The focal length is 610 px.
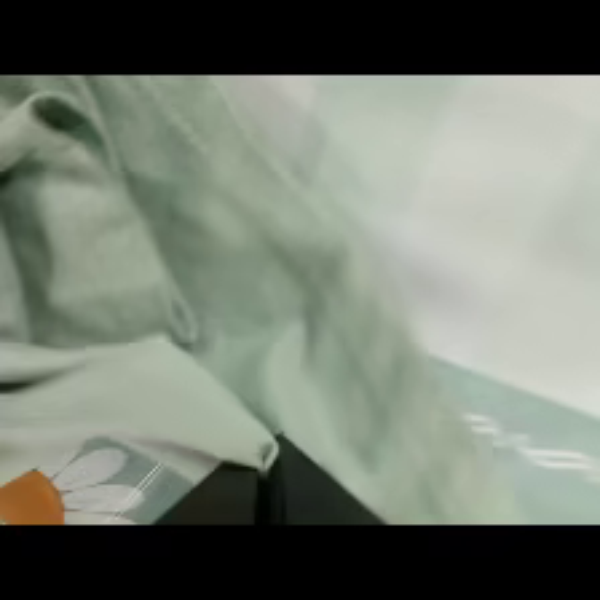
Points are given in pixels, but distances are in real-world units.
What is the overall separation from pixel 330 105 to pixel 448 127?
0.119 ft

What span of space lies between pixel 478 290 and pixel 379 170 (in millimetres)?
51

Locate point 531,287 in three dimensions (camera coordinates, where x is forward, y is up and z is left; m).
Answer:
(0.196, 0.015, -0.087)

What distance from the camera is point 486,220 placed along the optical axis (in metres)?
0.191

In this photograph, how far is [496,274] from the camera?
0.648ft

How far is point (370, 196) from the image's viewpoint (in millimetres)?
200

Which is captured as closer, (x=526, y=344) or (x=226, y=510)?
(x=226, y=510)

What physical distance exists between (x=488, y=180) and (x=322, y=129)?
0.176ft

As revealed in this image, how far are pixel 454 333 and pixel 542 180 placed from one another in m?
0.056

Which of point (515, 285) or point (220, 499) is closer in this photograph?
point (220, 499)

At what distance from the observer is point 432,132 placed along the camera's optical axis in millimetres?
184

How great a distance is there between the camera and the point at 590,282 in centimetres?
19.1

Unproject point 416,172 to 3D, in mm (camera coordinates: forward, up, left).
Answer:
(191, 50, -48)

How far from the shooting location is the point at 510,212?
188 mm

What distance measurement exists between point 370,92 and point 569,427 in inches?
5.14

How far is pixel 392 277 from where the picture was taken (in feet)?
0.689

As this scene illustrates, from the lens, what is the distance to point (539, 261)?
0.631ft

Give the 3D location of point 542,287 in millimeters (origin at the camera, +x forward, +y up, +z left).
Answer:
(195, 15, -90)

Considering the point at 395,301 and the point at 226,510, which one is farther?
the point at 395,301

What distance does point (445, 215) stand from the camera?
0.194 metres

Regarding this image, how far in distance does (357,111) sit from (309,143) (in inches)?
0.79
